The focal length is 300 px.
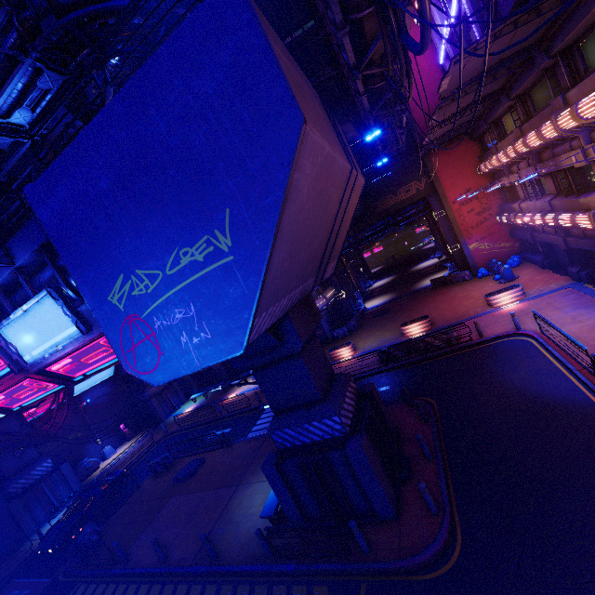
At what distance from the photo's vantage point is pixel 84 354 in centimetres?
977

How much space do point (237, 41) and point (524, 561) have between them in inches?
505

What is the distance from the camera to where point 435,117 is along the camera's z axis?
16688 millimetres

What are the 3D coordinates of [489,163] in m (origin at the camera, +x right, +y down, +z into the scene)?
(14.80, -10.36, 22.94)

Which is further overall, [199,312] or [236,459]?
[236,459]

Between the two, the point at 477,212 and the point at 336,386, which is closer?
the point at 336,386

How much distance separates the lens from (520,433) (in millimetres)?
10539

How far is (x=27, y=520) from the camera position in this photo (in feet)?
68.8

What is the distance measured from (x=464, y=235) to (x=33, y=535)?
41694 millimetres

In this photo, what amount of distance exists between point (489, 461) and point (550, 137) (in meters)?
14.9

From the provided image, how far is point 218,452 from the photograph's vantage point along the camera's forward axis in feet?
64.3

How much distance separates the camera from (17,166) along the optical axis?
3925cm

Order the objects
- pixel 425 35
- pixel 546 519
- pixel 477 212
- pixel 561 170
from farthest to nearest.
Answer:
1. pixel 477 212
2. pixel 561 170
3. pixel 546 519
4. pixel 425 35

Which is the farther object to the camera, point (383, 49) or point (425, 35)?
point (383, 49)

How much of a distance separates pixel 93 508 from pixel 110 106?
23282 mm

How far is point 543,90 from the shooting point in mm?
15188

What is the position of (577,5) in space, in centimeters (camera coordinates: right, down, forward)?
(959, -1000, 1018)

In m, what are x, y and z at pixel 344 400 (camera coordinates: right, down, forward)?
(1.70, 3.71, 10.75)

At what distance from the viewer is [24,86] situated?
553 inches

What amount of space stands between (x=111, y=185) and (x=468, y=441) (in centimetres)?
1415

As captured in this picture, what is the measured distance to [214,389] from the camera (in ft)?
42.3

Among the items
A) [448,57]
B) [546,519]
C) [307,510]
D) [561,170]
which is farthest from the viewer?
[448,57]

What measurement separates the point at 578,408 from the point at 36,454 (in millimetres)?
34036
